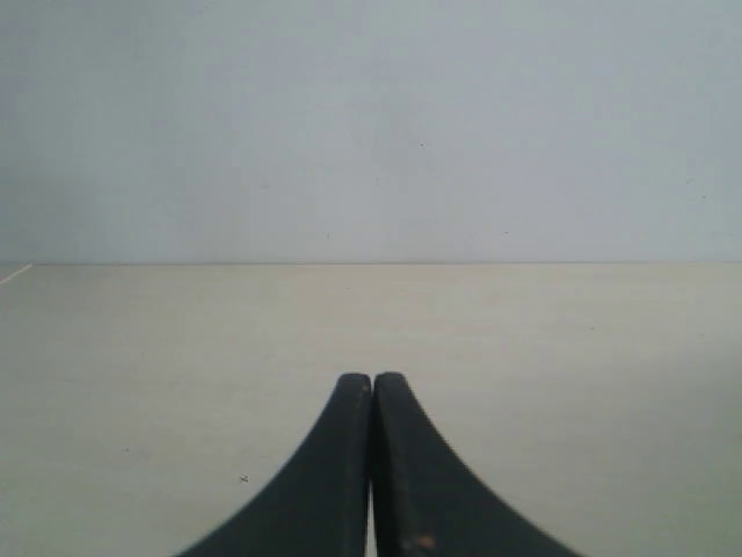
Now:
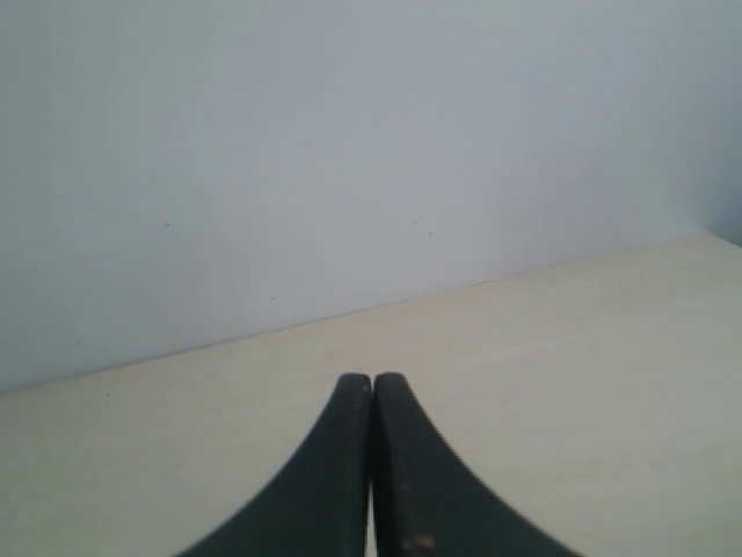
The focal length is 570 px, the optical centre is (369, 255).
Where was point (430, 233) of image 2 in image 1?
[703, 199]
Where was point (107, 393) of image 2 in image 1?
[350, 289]
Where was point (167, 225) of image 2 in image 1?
[424, 148]
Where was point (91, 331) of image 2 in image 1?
[342, 230]
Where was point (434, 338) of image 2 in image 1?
[682, 316]
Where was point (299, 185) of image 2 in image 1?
[564, 126]
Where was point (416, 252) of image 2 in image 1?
[680, 216]
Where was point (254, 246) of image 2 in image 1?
[502, 181]
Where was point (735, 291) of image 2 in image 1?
out of view
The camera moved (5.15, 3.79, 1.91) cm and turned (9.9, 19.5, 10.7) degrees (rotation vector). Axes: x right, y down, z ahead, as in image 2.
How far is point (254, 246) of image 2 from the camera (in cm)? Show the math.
In image 1: (502, 181)
Lens distortion: small
Corrected for the turn = (502, 181) rotated by (-9.9, -19.5, -10.7) degrees = (299, 276)
Disparity in x = 299 - 254 = 45 px
Pixels from centre = 299 - 369 = -70 px
Depth = (focal length * move right - pixels from centre * move ahead) / disparity = (570 * 5.15 - (-70) * 1.91) / 45 = (2935.5 - (-133.7)) / 45 = 3069.2 / 45 = 68.2 cm
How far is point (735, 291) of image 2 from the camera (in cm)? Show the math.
In image 1: out of view, so can't triangulate
Depth: about 58.7 cm
